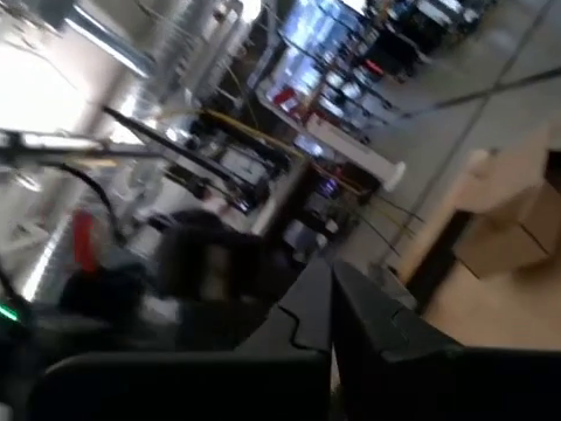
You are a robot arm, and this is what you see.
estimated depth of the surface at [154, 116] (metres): 5.02
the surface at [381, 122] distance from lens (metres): 4.94
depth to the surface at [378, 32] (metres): 4.63
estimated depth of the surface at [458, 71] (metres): 3.36
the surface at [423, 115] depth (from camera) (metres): 3.61
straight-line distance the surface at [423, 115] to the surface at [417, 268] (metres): 3.29
